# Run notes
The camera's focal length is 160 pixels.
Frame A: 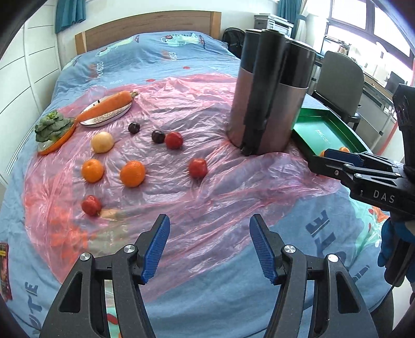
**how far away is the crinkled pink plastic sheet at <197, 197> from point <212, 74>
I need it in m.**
0.560

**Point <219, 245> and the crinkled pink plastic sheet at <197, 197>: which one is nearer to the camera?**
point <219, 245>

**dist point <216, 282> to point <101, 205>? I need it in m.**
0.210

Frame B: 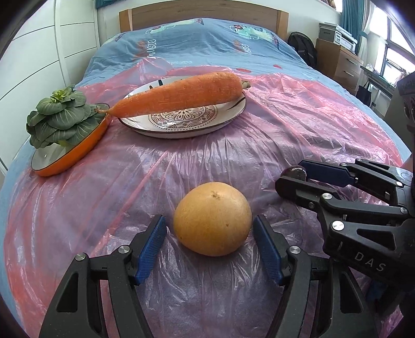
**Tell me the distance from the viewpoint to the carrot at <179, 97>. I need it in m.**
0.184

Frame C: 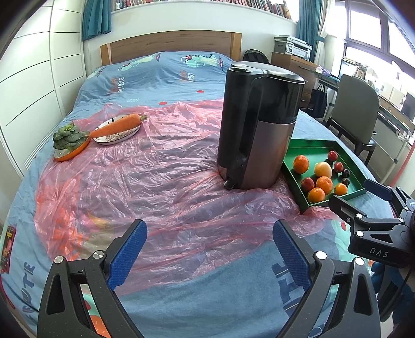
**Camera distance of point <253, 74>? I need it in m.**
0.155

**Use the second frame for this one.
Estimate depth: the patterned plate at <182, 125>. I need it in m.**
0.189

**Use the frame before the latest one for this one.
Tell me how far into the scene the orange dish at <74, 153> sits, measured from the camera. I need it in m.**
0.147

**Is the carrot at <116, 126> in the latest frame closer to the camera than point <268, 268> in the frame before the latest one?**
nope

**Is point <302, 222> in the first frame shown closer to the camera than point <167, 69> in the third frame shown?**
yep

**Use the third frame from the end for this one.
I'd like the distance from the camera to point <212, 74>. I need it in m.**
0.586

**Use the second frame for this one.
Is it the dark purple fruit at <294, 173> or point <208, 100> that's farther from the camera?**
point <208, 100>

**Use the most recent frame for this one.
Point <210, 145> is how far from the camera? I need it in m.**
0.410

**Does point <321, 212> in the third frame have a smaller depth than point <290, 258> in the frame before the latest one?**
nope

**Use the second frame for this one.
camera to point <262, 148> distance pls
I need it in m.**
0.158

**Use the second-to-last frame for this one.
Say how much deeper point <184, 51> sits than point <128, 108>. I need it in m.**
0.462

